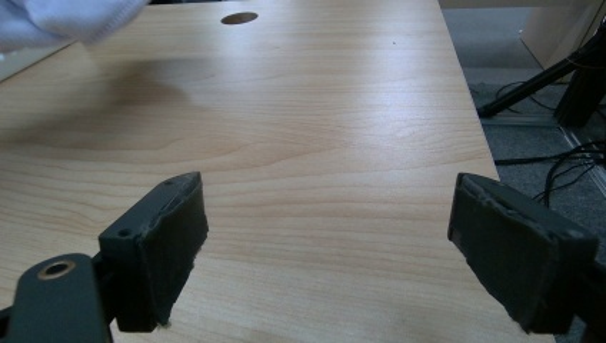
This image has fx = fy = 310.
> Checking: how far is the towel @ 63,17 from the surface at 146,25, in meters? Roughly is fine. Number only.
0.26
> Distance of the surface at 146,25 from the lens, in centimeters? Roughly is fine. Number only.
43
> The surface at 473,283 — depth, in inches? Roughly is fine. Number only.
5
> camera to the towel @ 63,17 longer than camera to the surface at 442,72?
no
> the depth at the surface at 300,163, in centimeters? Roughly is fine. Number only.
19
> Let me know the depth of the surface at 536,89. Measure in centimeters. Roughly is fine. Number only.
122
